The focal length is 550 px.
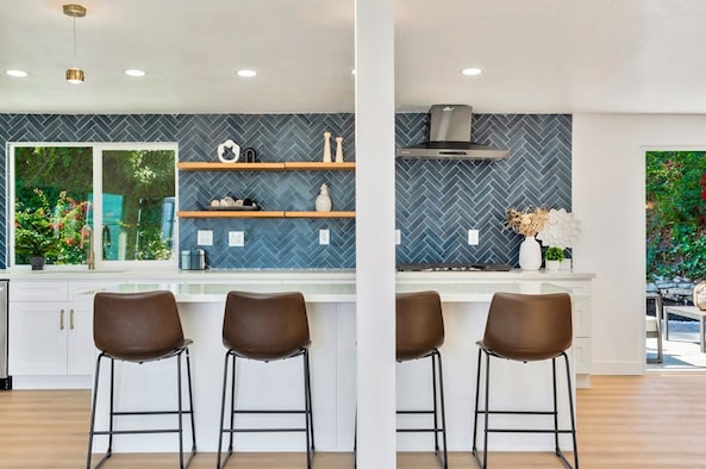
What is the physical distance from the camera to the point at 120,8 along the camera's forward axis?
2.67 metres

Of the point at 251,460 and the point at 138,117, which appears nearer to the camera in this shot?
the point at 251,460

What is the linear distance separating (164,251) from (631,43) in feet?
13.6

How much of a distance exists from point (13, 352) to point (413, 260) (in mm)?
3460

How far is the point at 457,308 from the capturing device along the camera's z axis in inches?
122

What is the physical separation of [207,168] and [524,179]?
2918 mm

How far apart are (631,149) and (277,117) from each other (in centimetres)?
329

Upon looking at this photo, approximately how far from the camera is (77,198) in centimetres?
515

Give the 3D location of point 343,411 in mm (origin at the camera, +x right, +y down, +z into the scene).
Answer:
(-53, 982, 3036)

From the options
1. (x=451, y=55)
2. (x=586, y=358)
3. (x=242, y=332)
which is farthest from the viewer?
(x=586, y=358)

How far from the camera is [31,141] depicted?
5.08 metres

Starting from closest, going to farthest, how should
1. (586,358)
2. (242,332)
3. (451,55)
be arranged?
1. (242,332)
2. (451,55)
3. (586,358)

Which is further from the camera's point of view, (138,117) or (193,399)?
(138,117)

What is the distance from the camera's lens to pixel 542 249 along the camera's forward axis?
5.02m

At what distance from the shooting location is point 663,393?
14.0 feet

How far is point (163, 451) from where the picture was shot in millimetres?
3082

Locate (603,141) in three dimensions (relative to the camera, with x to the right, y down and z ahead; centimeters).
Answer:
(230, -86, 506)

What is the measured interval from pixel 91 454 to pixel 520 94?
3.83 m

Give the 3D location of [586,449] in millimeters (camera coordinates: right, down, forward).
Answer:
(1329, 1224, 3109)

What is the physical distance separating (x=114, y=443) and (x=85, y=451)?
7.5 inches

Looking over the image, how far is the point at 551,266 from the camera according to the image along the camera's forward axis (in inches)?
190

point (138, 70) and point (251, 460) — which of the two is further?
point (138, 70)

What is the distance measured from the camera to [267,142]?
5157 mm
